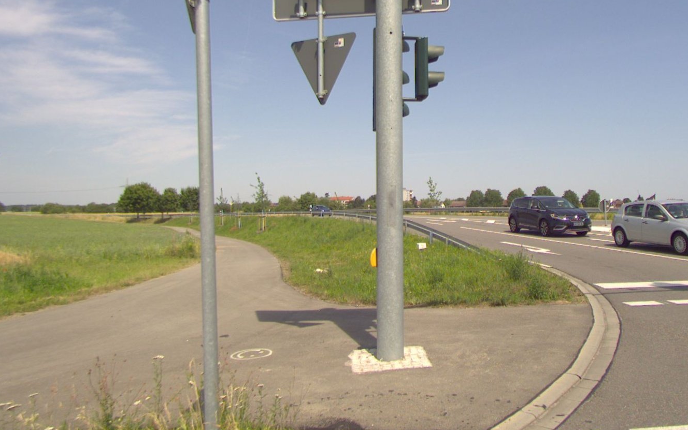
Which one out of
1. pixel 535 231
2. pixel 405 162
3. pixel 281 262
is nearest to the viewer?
pixel 405 162

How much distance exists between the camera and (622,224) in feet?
52.7

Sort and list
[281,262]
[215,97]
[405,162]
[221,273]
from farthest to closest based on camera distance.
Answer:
[281,262] > [221,273] > [405,162] > [215,97]

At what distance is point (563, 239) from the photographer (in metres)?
19.0

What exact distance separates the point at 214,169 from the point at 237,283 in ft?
31.2

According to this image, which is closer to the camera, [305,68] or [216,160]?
[216,160]

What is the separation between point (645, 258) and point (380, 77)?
35.4ft

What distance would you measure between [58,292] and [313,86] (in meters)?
8.19

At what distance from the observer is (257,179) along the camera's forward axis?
56.5 meters

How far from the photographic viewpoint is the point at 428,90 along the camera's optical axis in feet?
16.9

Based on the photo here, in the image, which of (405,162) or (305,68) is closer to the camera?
(405,162)

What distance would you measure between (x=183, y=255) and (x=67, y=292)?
12.7 metres

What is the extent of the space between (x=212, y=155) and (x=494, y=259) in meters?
10.4

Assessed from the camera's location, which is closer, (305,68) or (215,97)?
(215,97)

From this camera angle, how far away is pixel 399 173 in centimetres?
513

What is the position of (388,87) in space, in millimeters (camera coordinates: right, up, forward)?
(456, 1226, 5092)

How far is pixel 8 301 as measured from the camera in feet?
33.0

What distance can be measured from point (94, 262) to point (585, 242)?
60.0 ft

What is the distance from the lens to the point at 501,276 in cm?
989

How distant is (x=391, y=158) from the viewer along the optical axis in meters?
5.10

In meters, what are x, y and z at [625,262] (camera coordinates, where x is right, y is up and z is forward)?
(6.69, -1.09, 11.89)

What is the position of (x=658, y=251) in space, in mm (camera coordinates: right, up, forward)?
(8957, -993, 14223)

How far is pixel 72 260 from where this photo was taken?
20819 millimetres
